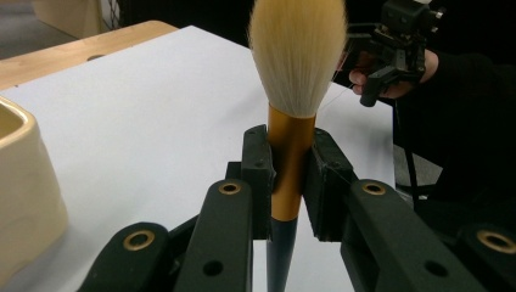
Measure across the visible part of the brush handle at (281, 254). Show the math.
True span ≈ 1.2 cm
Opposite edges: (267, 252), (291, 256)
Span in the image = √((291 − 267)² + (256 − 252)²) = 24 px
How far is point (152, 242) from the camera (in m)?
0.059
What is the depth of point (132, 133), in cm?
32.2
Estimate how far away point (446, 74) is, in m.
0.354
